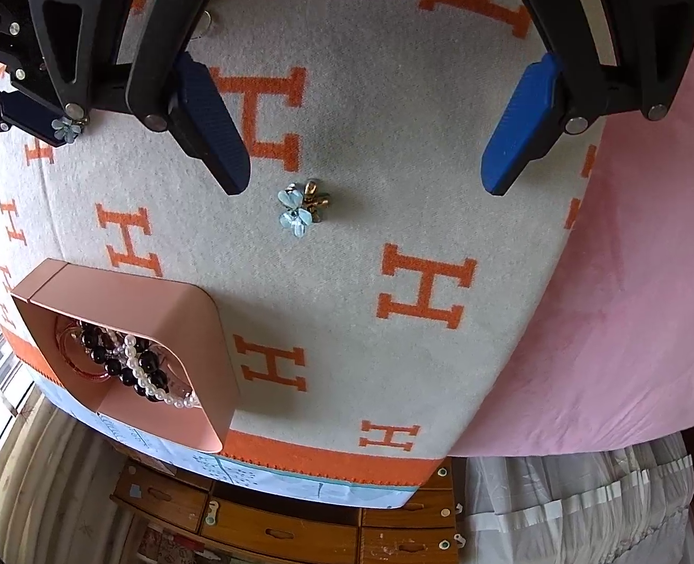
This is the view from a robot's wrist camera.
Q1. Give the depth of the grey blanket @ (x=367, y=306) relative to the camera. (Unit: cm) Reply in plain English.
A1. The grey blanket @ (x=367, y=306) appears at a camera distance of 16.7 cm.

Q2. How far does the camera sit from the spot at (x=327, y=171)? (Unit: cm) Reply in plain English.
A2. The spot at (x=327, y=171) lies at roughly 13.0 cm from the camera.

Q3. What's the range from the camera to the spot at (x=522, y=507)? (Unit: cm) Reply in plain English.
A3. From the lens, the spot at (x=522, y=507) is about 78.3 cm away.

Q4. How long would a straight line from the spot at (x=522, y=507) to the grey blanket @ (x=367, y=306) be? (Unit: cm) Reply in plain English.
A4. The distance separating the spot at (x=522, y=507) and the grey blanket @ (x=367, y=306) is roughly 115.3 cm.

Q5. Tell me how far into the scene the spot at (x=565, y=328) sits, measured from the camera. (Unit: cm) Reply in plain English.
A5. In this image, the depth of the spot at (x=565, y=328) is roughly 32.4 cm.

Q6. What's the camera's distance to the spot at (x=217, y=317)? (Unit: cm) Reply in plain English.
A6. The spot at (x=217, y=317) sits 17.9 cm from the camera.

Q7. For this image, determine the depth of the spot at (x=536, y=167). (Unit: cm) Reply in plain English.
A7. The distance between the lens and the spot at (x=536, y=167) is 11.7 cm.

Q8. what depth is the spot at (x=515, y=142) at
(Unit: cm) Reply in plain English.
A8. The spot at (x=515, y=142) is at a depth of 8.1 cm.

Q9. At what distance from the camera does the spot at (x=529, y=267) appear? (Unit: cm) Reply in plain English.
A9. From the lens, the spot at (x=529, y=267) is about 14.4 cm away.

